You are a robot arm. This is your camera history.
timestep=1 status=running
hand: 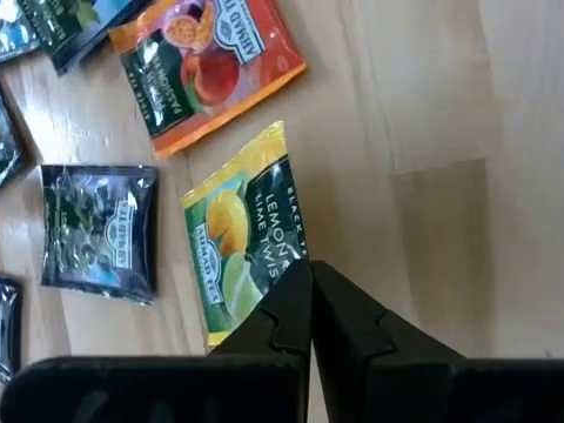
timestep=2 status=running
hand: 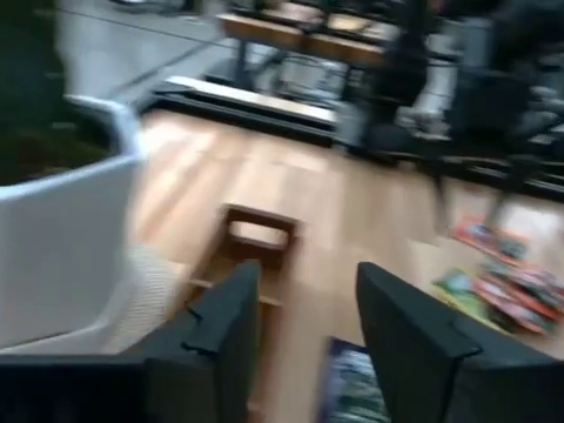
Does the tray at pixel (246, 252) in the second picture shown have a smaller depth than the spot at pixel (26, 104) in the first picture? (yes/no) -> no
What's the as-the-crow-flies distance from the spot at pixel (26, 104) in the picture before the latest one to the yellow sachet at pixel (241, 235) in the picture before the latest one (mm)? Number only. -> 165
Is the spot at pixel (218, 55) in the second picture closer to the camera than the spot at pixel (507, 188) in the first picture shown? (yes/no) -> no
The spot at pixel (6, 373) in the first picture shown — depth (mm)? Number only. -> 221
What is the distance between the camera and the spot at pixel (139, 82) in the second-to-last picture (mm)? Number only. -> 174
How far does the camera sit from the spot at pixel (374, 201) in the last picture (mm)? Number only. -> 504
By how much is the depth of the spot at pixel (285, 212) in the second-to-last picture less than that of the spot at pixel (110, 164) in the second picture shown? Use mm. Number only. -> 82
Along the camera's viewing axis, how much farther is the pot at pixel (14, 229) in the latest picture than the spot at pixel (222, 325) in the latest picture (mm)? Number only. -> 104
